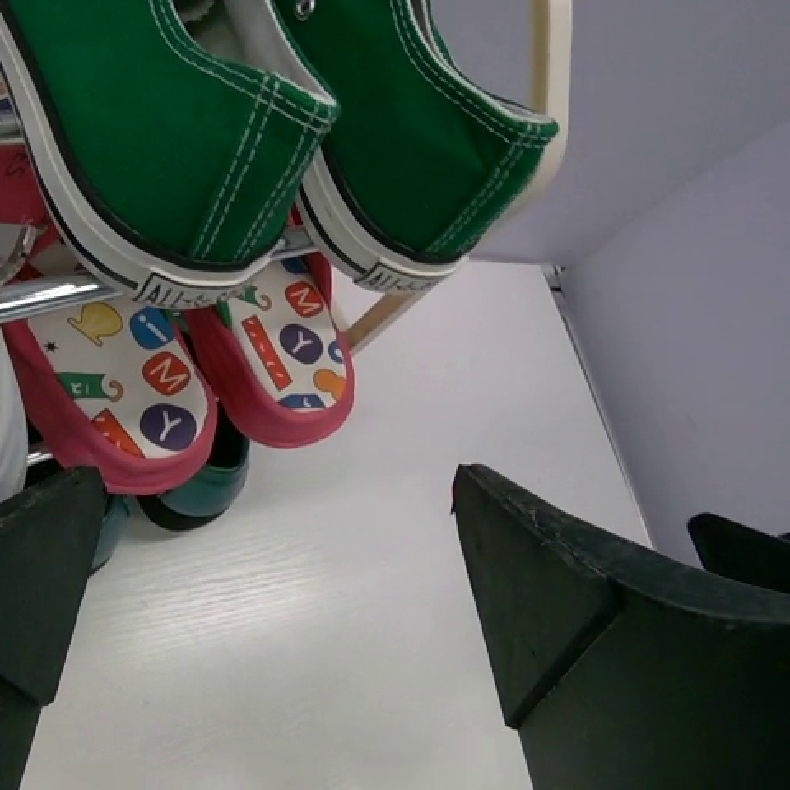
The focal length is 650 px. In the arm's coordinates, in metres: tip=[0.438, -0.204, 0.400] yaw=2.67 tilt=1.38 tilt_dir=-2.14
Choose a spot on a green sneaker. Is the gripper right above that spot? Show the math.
Green sneaker: at (171, 148)
Going straight down, the gripper lands at: (66, 648)
Offset right in the picture: about -0.037 m (measured in the arm's xy plane; from this camera angle, the point appears right of the landing spot)
Offset up in the picture: about 0.065 m
Picture right, in the arm's axes = (cos(yaw), sin(yaw)) = (cos(2.67), sin(2.67)) = (-0.891, 0.454)
Picture up, in the arm's axes = (-sin(yaw), cos(yaw)) = (-0.454, -0.891)
Move = offset right * picture right + offset up * picture up = -0.037 * (-0.891, 0.454) + 0.065 * (-0.454, -0.891) = (0.003, -0.075) m
New position = tip + move = (0.438, -0.204) + (0.003, -0.075) = (0.441, -0.279) m
Length of the move = sqrt(0.003^2 + (-0.075)^2) = 0.075 m
Lined up (within 0.02 m)? 0.075 >= 0.02, so no
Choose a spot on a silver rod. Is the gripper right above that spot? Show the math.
Silver rod: at (32, 297)
Going straight down, the gripper lands at: (66, 648)
Offset right in the picture: about -0.061 m
Offset up in the picture: about 0.053 m
Picture right, in the arm's axes = (cos(yaw), sin(yaw)) = (cos(2.67), sin(2.67)) = (-0.891, 0.454)
Picture up, in the arm's axes = (-sin(yaw), cos(yaw)) = (-0.454, -0.891)
Move = offset right * picture right + offset up * picture up = -0.061 * (-0.891, 0.454) + 0.053 * (-0.454, -0.891) = (0.030, -0.075) m
New position = tip + move = (0.438, -0.204) + (0.030, -0.075) = (0.468, -0.279) m
Length of the move = sqrt(0.030^2 + (-0.075)^2) = 0.081 m
Lined up (within 0.02 m)? 0.081 >= 0.02, so no
